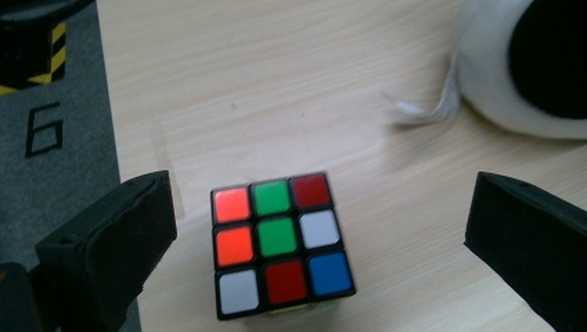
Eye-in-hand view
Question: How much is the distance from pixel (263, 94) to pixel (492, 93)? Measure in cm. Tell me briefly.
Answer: I get 15.9 centimetres.

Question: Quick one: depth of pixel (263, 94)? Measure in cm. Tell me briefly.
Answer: Looks like 24.1 centimetres.

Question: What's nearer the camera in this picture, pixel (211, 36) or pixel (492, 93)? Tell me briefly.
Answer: Pixel (492, 93), by the look of it.

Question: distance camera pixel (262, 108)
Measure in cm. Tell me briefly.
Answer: Approximately 23.5 centimetres.

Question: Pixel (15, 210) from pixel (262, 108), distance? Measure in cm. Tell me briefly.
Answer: Close to 100.1 centimetres.

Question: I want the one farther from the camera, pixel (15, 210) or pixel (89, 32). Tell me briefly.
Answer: Pixel (89, 32) is the more distant one.

